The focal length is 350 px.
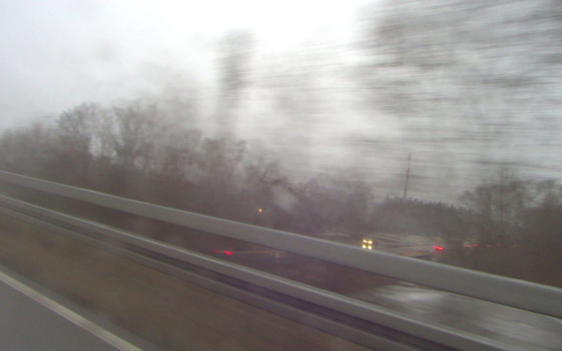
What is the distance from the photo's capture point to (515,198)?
6.20 m

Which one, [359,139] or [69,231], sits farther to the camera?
[359,139]

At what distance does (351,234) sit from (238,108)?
8.77m

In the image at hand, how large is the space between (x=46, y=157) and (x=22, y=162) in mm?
939

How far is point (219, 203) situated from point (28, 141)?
35.2 ft

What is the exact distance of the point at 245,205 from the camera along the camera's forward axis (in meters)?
7.42

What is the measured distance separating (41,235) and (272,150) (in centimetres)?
459

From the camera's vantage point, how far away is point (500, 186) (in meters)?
5.95

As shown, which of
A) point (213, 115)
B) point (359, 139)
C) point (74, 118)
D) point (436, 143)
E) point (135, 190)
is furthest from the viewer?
point (74, 118)

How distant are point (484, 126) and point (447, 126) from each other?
75 cm

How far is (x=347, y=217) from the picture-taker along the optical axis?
6.70m

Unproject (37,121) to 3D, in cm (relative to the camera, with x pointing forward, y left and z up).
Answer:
(1408, 942, 201)

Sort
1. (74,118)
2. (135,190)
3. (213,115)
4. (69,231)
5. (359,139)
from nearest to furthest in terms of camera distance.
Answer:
(69,231)
(359,139)
(135,190)
(213,115)
(74,118)

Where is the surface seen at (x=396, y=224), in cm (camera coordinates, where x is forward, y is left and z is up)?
(641, -215, -88)

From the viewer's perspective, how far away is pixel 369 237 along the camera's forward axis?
6391mm

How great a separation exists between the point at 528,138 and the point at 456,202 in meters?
2.11

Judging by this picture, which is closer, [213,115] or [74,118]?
[213,115]

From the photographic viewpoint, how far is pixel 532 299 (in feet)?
16.9

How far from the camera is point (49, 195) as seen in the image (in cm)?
655

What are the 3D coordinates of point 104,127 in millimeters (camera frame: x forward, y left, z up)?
(12322, 6015, 1561)

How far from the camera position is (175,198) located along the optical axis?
971 cm

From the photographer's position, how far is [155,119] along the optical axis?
1157cm
